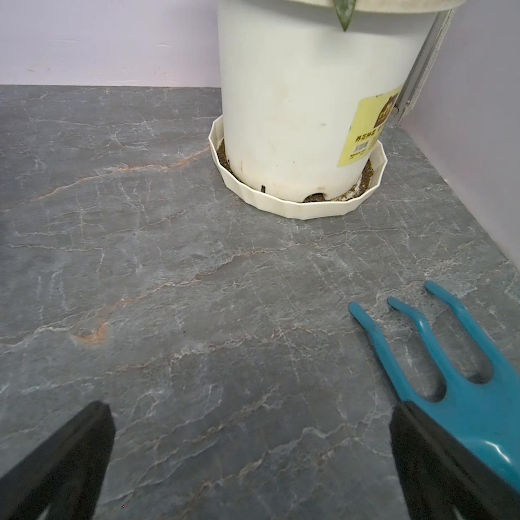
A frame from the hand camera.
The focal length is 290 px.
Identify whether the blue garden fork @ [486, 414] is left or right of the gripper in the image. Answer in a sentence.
In this image, the blue garden fork @ [486, 414] sits on the gripper's right.
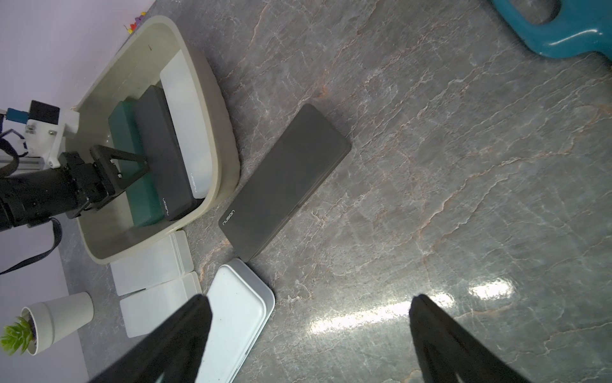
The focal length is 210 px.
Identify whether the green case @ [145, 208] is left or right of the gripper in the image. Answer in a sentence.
In this image, the green case @ [145, 208] sits on the gripper's left.
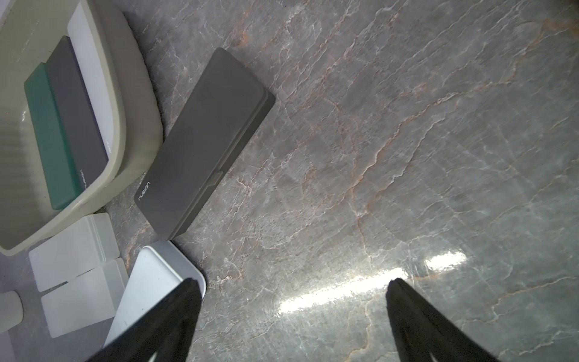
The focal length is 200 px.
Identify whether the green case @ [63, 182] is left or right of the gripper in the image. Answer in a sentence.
In this image, the green case @ [63, 182] sits on the gripper's left.
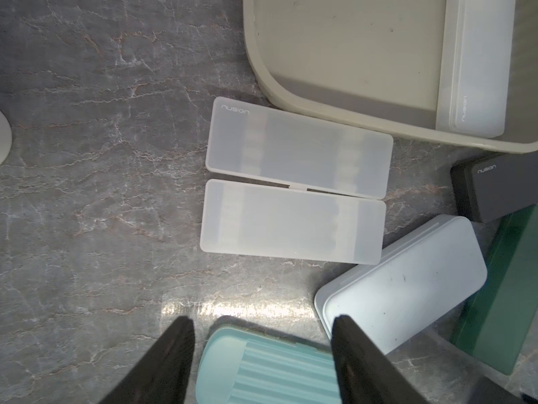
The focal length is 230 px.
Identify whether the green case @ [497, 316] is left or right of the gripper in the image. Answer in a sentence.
In this image, the green case @ [497, 316] sits on the gripper's right.
